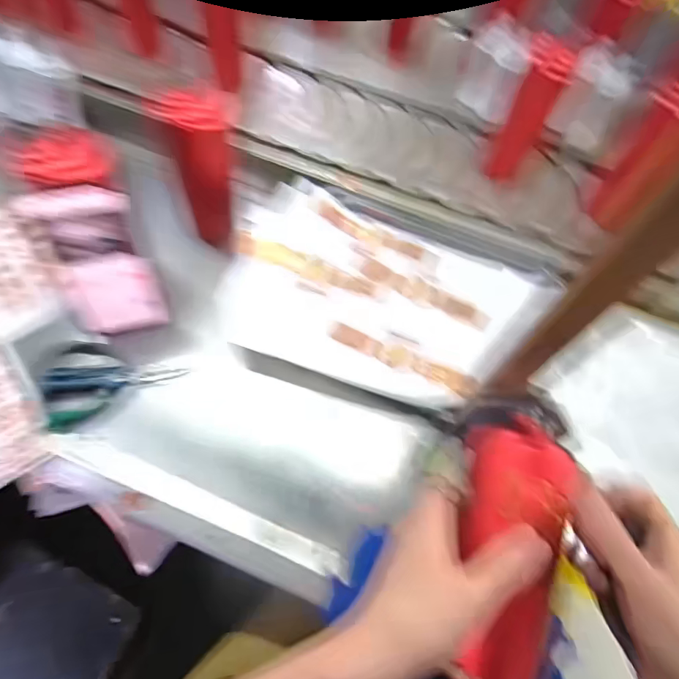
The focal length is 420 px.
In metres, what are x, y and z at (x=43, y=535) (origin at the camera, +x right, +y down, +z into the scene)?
(-0.494, 0.328, 0.700)

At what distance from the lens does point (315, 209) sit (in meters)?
0.57

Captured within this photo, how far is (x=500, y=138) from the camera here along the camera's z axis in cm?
60.7

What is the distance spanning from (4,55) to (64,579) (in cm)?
81.0

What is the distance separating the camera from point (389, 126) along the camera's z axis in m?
0.68

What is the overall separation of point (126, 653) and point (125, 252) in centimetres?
62.8

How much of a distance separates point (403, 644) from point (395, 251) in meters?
0.44

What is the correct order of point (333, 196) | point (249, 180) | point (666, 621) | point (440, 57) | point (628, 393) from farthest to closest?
point (440, 57)
point (333, 196)
point (249, 180)
point (628, 393)
point (666, 621)

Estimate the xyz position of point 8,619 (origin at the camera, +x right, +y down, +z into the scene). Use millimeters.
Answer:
(-515, 435, 652)

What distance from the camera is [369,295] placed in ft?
1.73

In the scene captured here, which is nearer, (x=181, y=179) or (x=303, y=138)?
(x=181, y=179)

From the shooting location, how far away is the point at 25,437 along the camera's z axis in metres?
0.41

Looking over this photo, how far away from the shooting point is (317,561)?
38.0cm

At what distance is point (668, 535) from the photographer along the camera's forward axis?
259mm

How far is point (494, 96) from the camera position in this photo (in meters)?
0.67

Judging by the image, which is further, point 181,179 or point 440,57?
point 440,57

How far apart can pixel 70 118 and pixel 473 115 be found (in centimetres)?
64.2

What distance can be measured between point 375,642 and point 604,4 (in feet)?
2.88

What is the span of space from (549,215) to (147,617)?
859 millimetres

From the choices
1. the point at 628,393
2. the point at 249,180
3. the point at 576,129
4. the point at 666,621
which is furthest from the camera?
the point at 576,129

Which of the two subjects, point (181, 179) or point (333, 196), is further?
point (333, 196)

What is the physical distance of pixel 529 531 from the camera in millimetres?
268

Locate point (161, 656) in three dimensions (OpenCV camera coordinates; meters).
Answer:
(-0.279, 0.496, 0.656)
